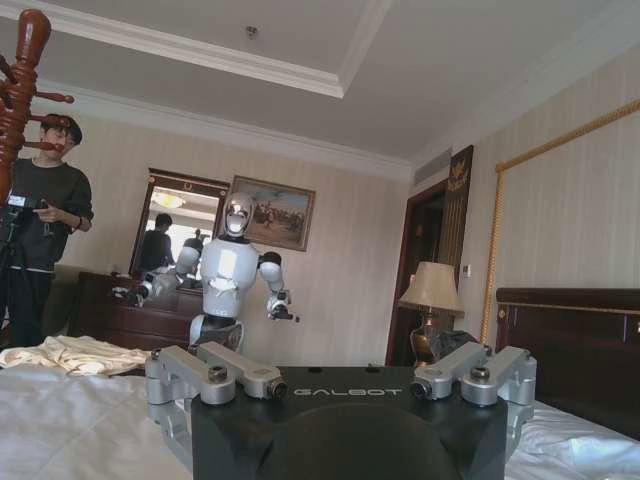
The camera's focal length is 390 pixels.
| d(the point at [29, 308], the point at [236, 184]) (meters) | 2.10 |
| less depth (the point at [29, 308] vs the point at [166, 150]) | point at [29, 308] |
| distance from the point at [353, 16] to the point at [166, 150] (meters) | 2.23 |
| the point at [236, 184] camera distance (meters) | 3.79 |
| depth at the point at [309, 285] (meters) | 3.82 |
